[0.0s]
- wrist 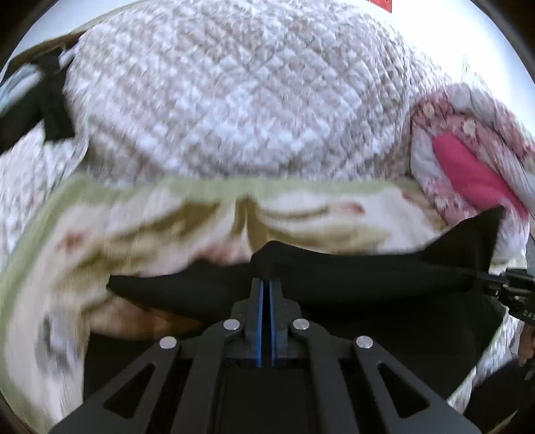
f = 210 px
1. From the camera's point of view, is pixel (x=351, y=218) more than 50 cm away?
nope
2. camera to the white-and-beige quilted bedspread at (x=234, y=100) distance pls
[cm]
35.0 cm
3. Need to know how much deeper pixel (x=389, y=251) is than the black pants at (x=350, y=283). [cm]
14.3 cm
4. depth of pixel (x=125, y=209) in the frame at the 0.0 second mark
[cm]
25.7 cm
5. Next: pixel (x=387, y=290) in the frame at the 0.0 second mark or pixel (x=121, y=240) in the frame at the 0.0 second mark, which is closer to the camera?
pixel (x=387, y=290) in the frame at the 0.0 second mark
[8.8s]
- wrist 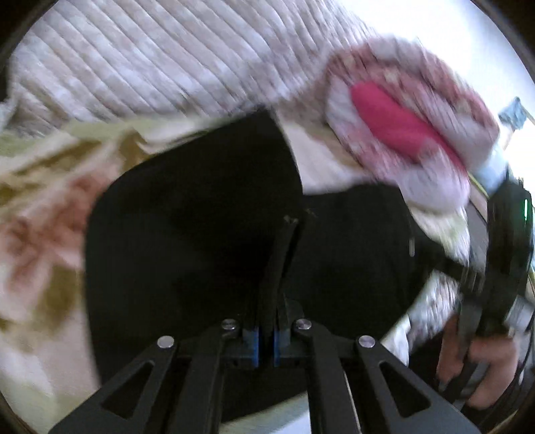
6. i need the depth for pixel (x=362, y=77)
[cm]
37.5 cm
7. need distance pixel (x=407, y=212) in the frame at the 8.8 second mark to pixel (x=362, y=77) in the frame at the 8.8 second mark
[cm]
38.5 cm
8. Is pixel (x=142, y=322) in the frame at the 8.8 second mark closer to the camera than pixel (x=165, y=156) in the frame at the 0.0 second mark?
yep
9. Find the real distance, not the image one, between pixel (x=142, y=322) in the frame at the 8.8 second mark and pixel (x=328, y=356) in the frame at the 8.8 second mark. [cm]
12.0 cm
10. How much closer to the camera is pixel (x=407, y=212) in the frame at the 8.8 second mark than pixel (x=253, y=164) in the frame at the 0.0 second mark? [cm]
13.9 cm
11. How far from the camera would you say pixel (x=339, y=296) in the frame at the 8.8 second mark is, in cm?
17.1 cm
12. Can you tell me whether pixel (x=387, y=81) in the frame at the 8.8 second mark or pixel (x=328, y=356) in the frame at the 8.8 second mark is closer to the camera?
pixel (x=328, y=356) in the frame at the 8.8 second mark
